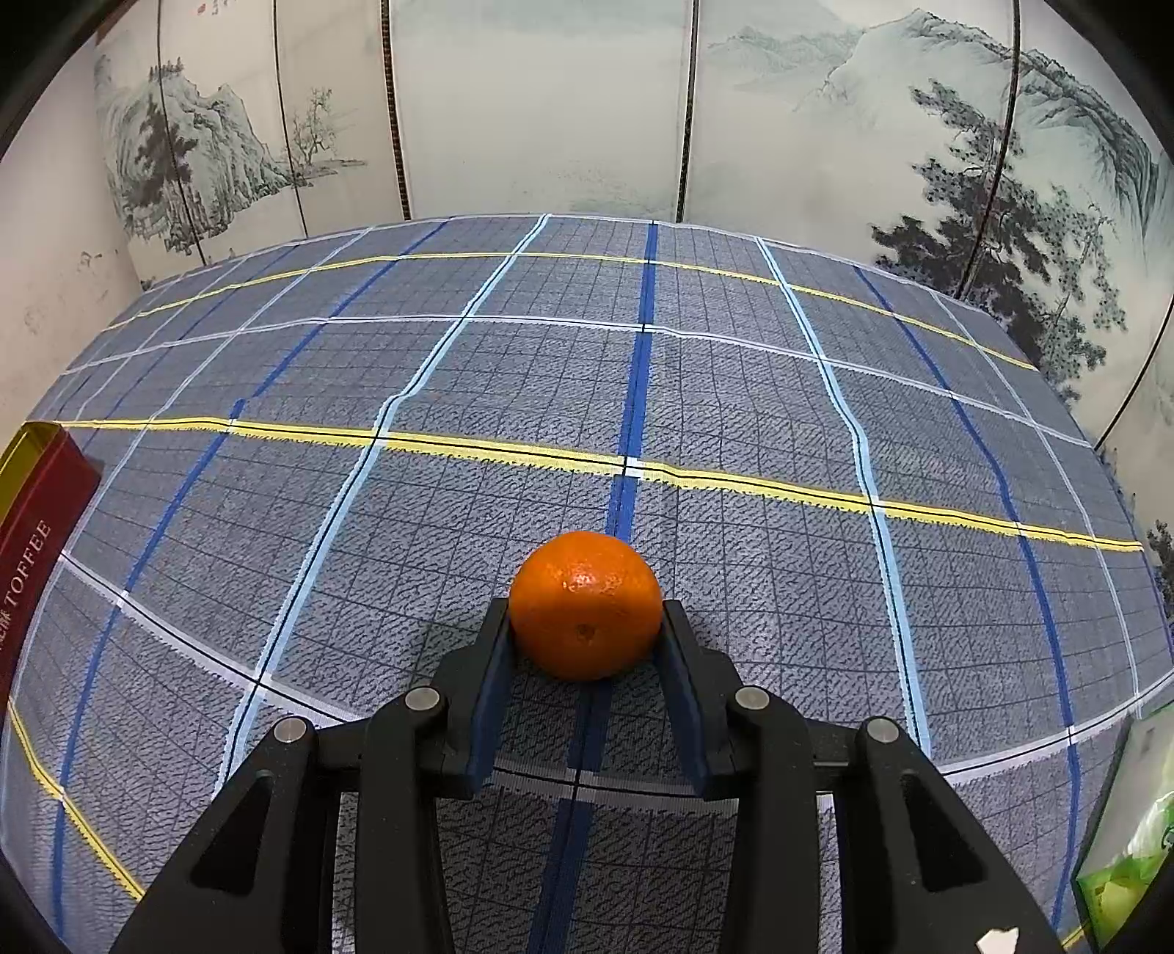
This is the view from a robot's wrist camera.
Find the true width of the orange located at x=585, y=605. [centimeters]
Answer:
3.7
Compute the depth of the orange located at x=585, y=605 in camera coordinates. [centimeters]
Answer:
9.8
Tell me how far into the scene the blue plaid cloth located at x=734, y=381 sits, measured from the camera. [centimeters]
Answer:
20.2
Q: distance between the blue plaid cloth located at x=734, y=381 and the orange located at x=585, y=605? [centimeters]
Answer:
14.9
